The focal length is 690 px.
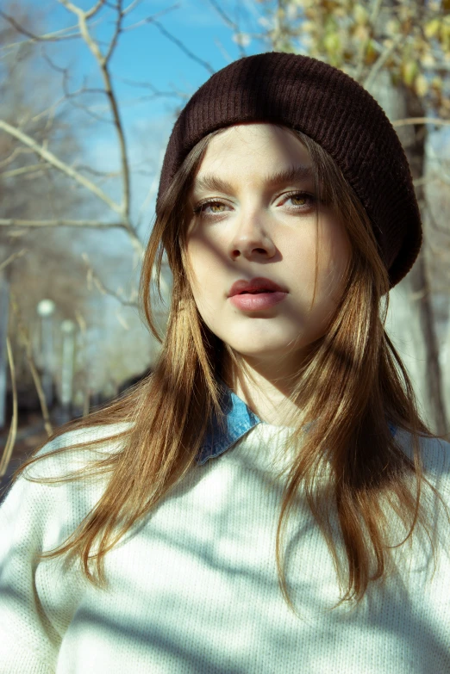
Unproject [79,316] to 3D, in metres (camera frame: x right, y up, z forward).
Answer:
(-0.53, 0.08, 2.51)

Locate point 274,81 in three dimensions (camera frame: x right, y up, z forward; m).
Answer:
(0.12, 0.60, 1.60)

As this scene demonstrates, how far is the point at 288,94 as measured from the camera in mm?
1578

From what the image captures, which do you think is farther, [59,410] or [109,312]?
[59,410]

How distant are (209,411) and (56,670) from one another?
637 mm

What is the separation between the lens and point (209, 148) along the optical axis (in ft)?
5.27

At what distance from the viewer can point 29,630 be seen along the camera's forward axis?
1.42 metres

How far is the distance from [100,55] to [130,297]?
38.4 inches

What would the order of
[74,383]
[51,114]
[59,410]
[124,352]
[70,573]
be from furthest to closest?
1. [59,410]
2. [74,383]
3. [124,352]
4. [51,114]
5. [70,573]

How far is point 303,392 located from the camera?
64.4 inches

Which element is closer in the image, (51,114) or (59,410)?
(51,114)

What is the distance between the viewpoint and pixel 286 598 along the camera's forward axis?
138 centimetres

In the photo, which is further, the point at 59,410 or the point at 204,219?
the point at 59,410

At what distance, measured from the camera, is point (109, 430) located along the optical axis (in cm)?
165

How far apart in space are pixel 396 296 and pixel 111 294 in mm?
1734

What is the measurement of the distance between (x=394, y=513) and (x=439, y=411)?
2.54 meters

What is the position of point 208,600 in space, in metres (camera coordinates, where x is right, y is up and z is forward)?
(-0.03, -0.53, 1.39)

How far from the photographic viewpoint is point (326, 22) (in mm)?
3824

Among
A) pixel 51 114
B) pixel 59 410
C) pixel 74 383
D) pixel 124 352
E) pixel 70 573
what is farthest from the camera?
pixel 59 410

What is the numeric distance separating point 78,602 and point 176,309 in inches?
28.3

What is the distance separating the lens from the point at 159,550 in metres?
1.44

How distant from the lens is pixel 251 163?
1506 mm

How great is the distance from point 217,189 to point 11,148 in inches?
98.0
